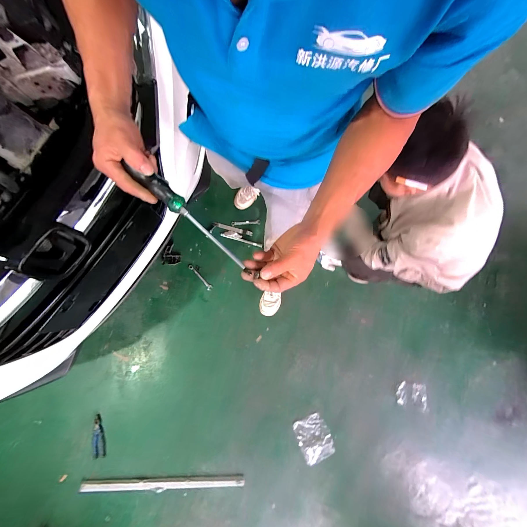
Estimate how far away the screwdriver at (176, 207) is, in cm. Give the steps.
Opposite edges: (122, 160), (244, 266)
True size across the line of sight ≈ 24.6 cm
Apparent size = √((244 - 122)² + (266 - 160)²) = 162 px
Focal length ≈ 230 px
Distance from the camera = focal length · true size / apparent size = 230 · 24.6 / 162 = 34.9 cm
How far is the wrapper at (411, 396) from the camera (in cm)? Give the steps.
Opposite edges: (395, 397), (427, 397)
True size across the line of sight ≈ 17.0 cm
Apparent size = 427 - 395 = 32 px
Distance from the camera = focal length · true size / apparent size = 230 · 17.0 / 32 = 122.2 cm
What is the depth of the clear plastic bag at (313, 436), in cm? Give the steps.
Opposite edges: (304, 417), (324, 460)
True size across the line of sight ≈ 24.2 cm
Apparent size = √((324 - 304)² + (460 - 417)²) = 47 px
Distance from the camera = focal length · true size / apparent size = 230 · 24.2 / 47 = 118.4 cm
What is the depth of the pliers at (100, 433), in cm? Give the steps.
Opposite edges: (97, 413), (100, 458)
True size across the line of sight ≈ 22.2 cm
Apparent size = √((100 - 97)² + (458 - 413)²) = 45 px
Distance from the camera = focal length · true size / apparent size = 230 · 22.2 / 45 = 113.5 cm
